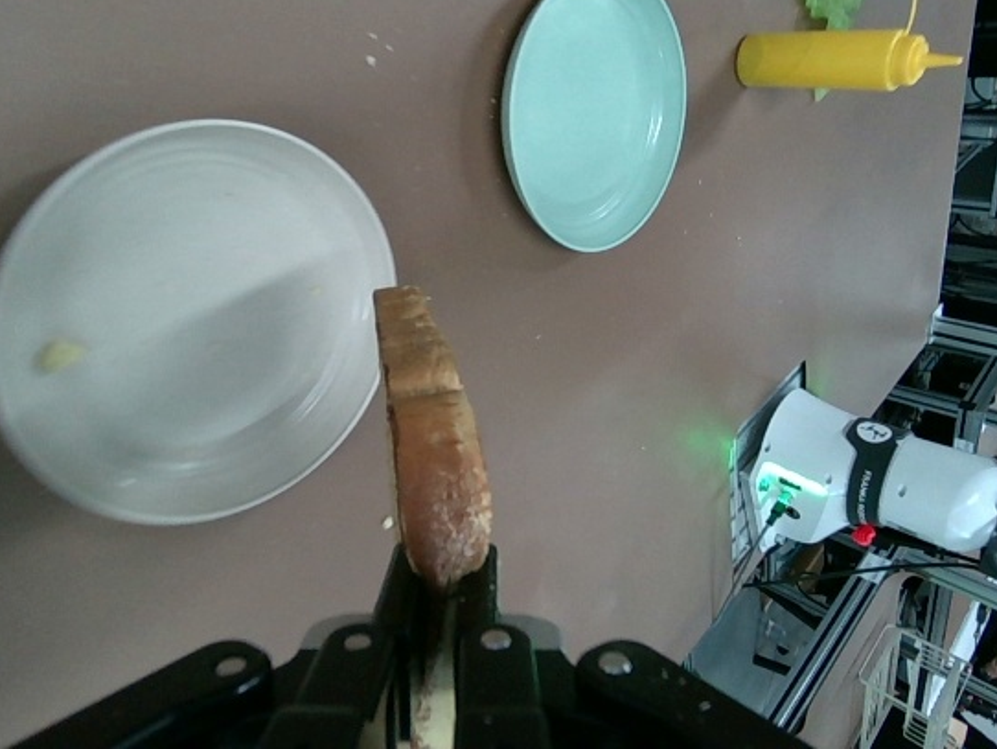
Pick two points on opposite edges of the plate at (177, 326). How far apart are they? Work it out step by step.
Physical size ≈ 19.8 cm
Opposite edges: (151, 522), (217, 121)
Size in the image = √((217 − 151)² + (522 − 121)²) = 406 px
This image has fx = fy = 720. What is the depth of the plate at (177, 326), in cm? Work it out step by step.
Depth = focal length × physical size ÷ size in the image = 720 × 19.8 ÷ 406 = 35.1 cm
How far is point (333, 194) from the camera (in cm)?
39.1
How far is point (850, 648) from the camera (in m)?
1.61
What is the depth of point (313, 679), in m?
0.11
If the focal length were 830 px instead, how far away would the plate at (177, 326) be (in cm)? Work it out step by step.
Depth = focal length × physical size ÷ size in the image = 830 × 19.8 ÷ 406 = 40.5 cm
